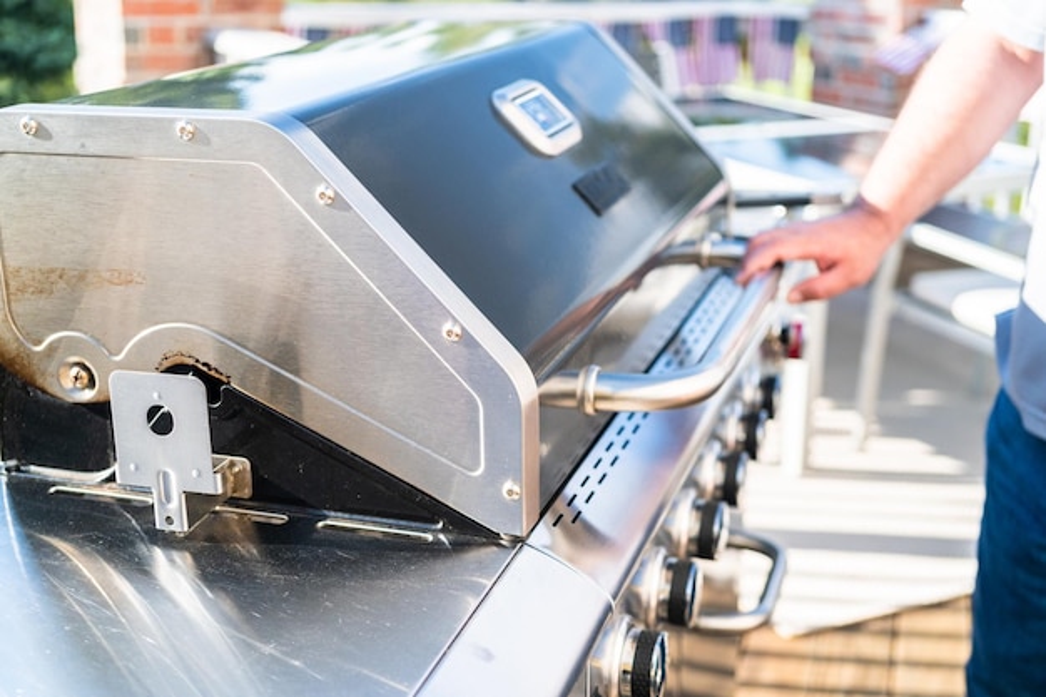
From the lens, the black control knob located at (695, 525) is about 164 cm away.
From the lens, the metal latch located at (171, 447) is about 141 cm away.
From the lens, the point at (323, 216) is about 137 cm away.
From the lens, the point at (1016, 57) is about 180 cm away.
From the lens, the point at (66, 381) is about 147 cm away.
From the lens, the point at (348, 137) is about 144 cm away.
